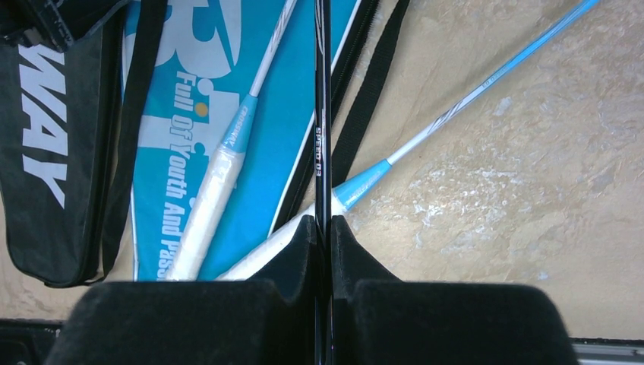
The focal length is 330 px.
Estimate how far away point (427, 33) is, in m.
0.243
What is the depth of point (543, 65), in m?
0.236
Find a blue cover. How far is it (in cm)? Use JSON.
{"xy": [211, 52], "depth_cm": 26.0}
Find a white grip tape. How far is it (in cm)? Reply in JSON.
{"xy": [226, 161], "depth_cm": 26.3}
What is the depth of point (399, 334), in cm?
3.1
